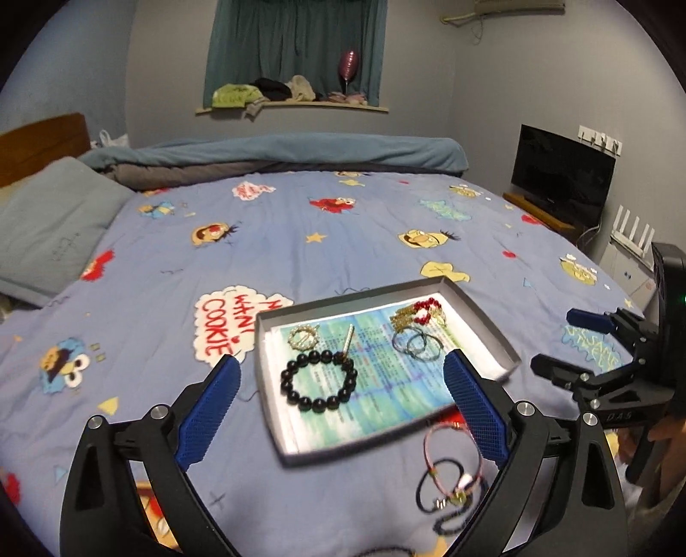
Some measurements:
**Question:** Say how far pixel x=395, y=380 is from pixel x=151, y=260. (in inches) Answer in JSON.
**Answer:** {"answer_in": 20.2}

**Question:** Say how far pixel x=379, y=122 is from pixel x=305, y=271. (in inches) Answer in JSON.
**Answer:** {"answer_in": 84.1}

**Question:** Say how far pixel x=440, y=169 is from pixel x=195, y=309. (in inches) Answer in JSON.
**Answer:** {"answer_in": 47.0}

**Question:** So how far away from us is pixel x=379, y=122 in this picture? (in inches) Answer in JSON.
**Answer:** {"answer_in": 79.6}

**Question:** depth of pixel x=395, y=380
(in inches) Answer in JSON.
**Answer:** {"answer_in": 11.4}

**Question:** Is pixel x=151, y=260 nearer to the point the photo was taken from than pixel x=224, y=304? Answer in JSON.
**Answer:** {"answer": false}

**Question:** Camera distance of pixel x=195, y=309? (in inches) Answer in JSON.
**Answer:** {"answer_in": 14.1}

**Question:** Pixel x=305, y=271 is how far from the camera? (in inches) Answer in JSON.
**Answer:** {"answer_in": 18.1}

